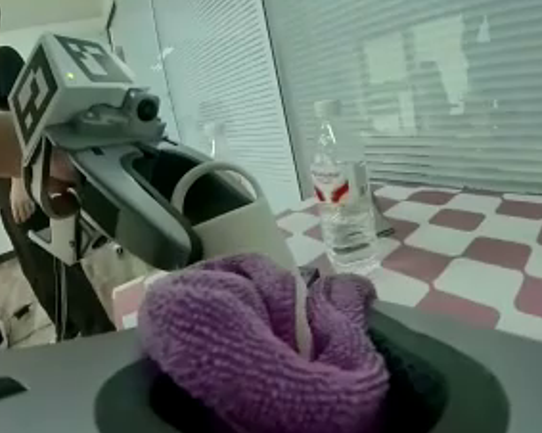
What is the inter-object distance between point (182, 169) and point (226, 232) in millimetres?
95

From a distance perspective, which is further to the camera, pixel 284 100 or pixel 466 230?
pixel 284 100

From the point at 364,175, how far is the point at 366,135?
1.322ft

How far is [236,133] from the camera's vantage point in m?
1.16

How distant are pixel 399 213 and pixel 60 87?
1.706ft

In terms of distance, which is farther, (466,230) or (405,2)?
(405,2)

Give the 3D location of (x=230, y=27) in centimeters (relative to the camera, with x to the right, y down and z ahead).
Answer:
(-16.5, -68.7, 92.2)

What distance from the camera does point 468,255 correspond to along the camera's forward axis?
33.9cm

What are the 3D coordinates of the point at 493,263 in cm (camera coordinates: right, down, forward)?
(27.5, 7.1, 30.8)

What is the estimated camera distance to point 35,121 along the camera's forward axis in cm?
15.2

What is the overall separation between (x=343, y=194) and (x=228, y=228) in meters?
0.20

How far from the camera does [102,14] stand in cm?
251.1

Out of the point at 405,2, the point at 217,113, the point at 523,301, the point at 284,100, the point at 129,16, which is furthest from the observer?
the point at 129,16

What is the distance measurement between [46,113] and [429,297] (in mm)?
381

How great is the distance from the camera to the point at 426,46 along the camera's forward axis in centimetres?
46.3

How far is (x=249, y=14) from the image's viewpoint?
0.81 meters

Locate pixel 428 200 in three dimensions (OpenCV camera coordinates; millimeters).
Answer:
(309, -24, 523)

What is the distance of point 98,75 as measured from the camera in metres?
0.17

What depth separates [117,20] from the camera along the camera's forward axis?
7.223ft

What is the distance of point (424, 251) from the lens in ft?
1.25

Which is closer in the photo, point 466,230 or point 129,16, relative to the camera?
point 466,230

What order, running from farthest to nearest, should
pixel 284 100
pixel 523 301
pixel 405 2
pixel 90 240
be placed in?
pixel 284 100, pixel 405 2, pixel 523 301, pixel 90 240

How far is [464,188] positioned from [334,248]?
0.36 meters
